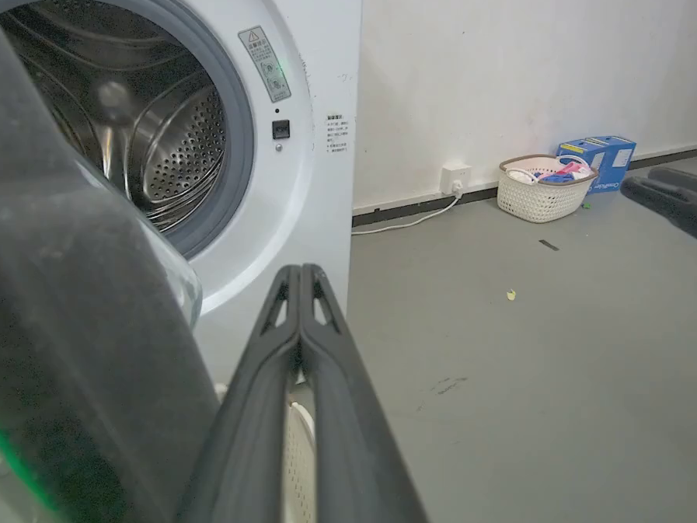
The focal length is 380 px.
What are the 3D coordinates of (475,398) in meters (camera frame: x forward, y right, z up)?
(0.725, 0.230, -0.254)

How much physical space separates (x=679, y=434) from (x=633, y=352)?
0.191 metres

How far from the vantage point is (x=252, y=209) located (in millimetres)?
486

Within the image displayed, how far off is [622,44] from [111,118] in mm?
1577

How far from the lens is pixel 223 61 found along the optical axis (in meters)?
0.382

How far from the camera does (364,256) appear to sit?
3.634 feet

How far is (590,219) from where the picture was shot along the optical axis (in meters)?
1.329

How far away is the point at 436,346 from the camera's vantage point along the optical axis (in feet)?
2.722

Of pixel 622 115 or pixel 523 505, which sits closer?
pixel 523 505

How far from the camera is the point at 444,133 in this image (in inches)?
47.63

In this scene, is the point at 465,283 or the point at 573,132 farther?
the point at 573,132

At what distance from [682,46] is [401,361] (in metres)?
1.623

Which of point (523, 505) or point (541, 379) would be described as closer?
point (523, 505)

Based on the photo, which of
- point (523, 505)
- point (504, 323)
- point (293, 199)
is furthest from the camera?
point (504, 323)

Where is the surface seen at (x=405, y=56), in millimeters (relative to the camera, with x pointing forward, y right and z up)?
(1022, 150, 552)

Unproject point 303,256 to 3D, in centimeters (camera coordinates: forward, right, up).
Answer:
(53.6, -6.6, 0.6)

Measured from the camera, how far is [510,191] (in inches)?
51.98

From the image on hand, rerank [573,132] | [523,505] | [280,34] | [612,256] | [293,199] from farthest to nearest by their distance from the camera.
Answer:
[573,132] > [612,256] > [523,505] > [293,199] > [280,34]

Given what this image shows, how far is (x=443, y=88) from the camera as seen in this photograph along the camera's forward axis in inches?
44.35

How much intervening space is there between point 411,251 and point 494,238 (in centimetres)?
27.3

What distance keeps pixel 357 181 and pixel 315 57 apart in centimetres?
74.6

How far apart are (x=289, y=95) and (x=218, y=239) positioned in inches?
7.96

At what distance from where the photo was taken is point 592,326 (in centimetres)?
89.5
